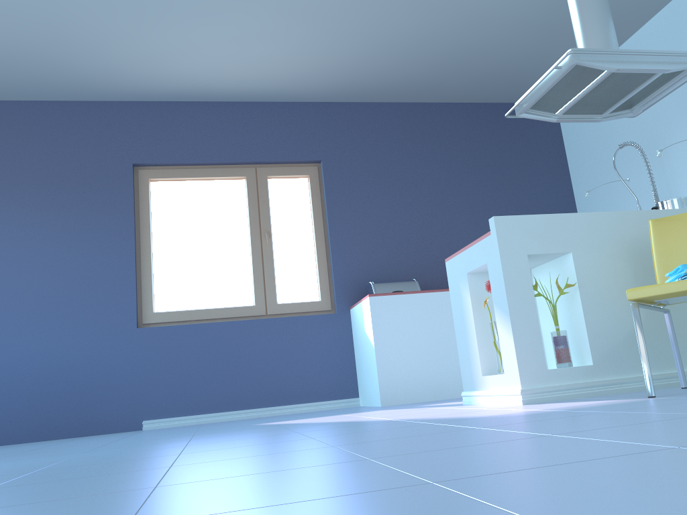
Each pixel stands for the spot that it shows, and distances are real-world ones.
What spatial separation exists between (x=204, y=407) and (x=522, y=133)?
3.55m

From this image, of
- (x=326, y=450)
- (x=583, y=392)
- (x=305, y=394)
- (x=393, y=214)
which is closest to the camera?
(x=326, y=450)

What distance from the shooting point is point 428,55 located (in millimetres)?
4449

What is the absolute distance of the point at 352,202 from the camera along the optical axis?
4.84m

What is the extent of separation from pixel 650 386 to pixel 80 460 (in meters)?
1.90

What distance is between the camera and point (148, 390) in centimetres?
419

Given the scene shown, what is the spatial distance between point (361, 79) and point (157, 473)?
3.94 metres

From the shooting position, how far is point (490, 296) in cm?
288

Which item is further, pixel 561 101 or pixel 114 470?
pixel 561 101

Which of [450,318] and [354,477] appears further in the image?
[450,318]

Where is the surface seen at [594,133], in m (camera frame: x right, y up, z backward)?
(2.09, 1.04, -4.96)

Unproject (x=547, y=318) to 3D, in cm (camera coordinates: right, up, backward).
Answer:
(97, -29, -284)

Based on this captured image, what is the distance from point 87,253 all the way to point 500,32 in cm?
338

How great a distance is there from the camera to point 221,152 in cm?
471

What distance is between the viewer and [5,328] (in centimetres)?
410

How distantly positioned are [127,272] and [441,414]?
9.32 ft

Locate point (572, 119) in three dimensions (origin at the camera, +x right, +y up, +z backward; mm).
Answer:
(1347, 811, -3499)

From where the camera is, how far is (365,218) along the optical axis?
4831mm

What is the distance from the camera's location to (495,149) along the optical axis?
17.2ft

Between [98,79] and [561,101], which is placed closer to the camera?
[561,101]

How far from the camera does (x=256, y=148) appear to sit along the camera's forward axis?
4.78 meters

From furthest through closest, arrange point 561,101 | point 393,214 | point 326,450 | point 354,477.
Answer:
point 393,214 > point 561,101 > point 326,450 > point 354,477

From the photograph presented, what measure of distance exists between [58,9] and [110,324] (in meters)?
2.08
